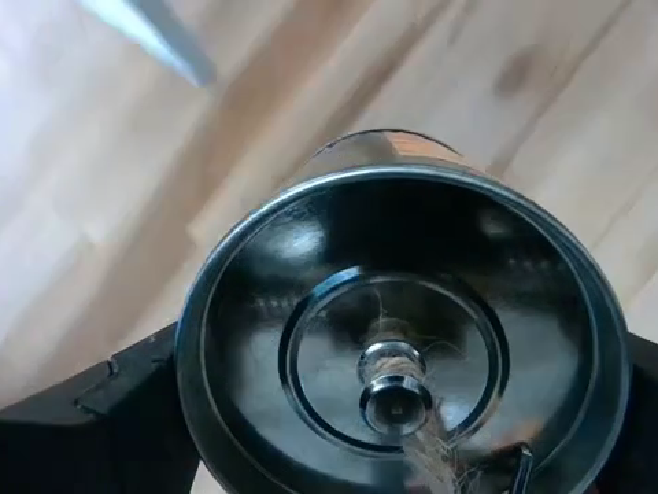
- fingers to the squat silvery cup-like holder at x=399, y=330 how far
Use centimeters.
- 3.4 cm
